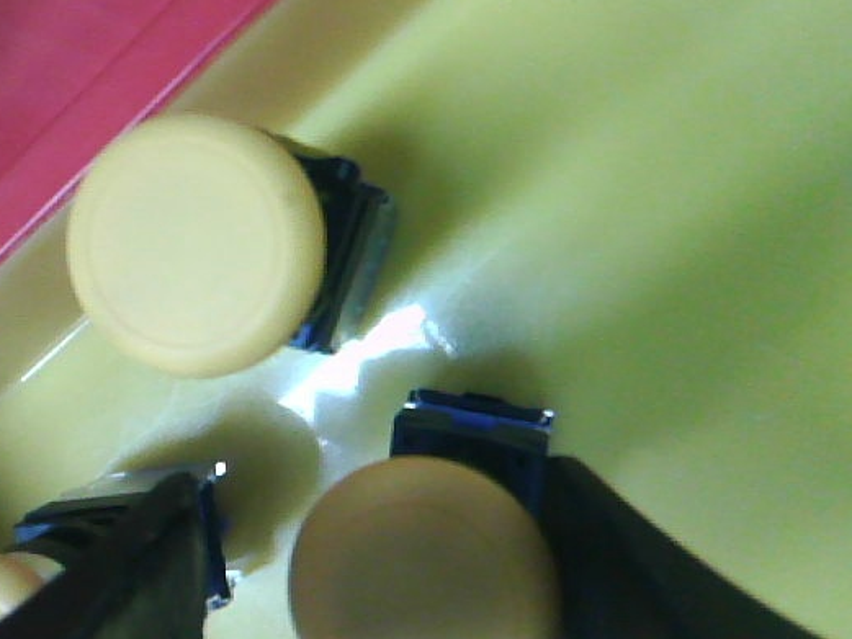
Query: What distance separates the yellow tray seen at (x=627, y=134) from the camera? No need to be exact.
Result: Around 17 cm.
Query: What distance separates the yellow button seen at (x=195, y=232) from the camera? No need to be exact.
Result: Around 12 cm.
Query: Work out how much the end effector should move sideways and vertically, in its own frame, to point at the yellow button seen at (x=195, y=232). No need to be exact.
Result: Left: 3 cm; up: 4 cm.
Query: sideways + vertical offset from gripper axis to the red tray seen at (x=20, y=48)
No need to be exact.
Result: Left: 9 cm; up: 6 cm.
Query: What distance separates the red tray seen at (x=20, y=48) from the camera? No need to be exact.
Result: Around 20 cm.
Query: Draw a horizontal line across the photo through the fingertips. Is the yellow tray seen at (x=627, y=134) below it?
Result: No.
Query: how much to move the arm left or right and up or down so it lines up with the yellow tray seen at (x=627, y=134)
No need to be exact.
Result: Right: 5 cm; up: 4 cm.
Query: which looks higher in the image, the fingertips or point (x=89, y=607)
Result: The fingertips.
